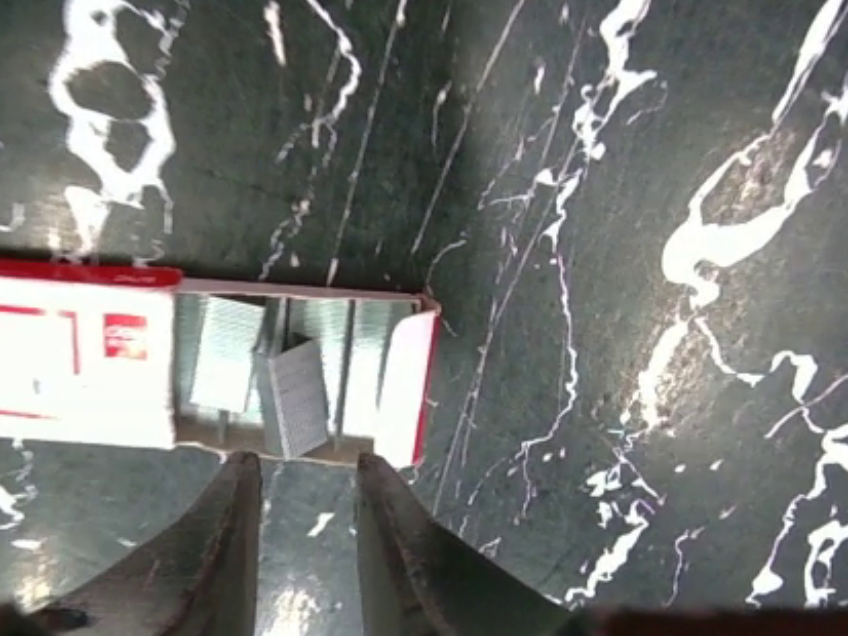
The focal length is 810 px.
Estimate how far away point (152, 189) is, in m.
0.170
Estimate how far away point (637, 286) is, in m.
0.173
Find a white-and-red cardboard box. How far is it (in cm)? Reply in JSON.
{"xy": [21, 349], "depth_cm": 17.3}
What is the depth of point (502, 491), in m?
0.196
